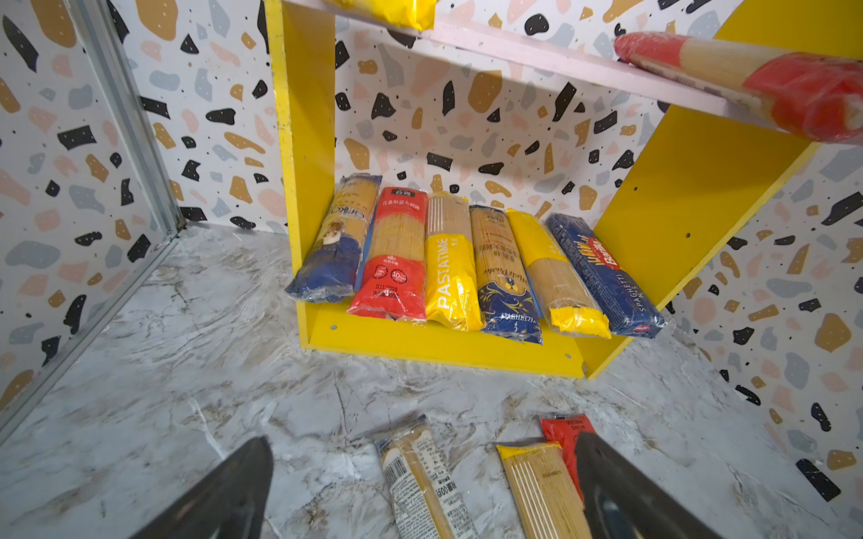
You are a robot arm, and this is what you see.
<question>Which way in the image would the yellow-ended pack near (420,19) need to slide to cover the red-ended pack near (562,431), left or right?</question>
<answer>right</answer>
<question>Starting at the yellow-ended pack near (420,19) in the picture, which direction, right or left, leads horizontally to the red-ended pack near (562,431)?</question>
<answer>right</answer>
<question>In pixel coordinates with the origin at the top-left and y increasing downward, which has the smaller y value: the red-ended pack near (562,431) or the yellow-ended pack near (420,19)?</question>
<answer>the yellow-ended pack</answer>
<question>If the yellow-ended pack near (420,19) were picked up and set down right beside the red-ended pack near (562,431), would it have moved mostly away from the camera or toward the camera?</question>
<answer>away from the camera</answer>
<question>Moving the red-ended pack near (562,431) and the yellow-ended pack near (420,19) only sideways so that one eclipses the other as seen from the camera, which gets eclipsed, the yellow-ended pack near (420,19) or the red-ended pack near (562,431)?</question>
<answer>the red-ended pack</answer>
